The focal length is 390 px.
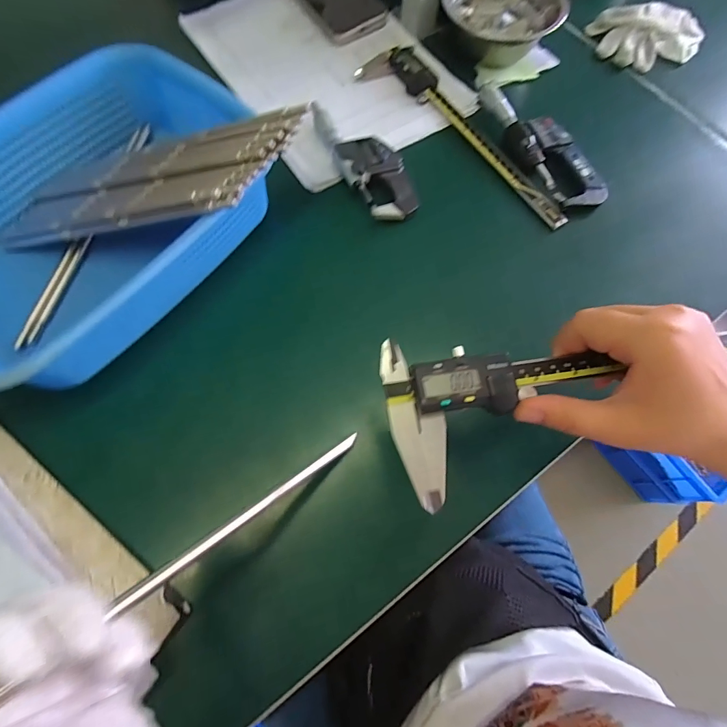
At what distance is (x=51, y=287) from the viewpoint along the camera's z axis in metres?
0.33

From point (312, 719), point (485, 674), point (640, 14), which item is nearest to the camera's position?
point (485, 674)

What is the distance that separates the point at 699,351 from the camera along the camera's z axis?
20.0cm

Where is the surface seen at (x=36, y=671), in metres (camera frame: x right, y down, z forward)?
(-0.115, 0.108, 0.139)

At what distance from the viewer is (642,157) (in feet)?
1.56

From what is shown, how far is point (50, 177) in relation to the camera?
359 mm

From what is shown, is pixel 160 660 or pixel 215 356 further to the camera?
pixel 215 356

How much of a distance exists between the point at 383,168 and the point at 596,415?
0.941 ft

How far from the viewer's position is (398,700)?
1.016ft

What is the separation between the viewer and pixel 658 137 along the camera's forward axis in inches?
17.97

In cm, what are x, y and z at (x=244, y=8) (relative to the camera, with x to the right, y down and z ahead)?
(-14.0, -41.5, 46.3)

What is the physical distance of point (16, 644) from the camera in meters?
0.14

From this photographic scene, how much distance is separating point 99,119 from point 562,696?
58.2 centimetres

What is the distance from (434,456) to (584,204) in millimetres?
303

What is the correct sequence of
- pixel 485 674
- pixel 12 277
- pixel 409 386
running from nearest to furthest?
pixel 409 386 → pixel 485 674 → pixel 12 277

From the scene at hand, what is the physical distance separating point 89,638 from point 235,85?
0.49 meters

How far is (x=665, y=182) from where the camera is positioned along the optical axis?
1.524ft

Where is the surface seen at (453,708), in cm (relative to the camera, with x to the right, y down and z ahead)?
(6.5, 25.0, 28.7)

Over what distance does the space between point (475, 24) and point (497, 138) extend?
137mm

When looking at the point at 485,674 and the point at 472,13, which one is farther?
the point at 472,13

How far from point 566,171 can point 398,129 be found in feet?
0.57

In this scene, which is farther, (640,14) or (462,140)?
(640,14)

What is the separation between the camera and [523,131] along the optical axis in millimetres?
390
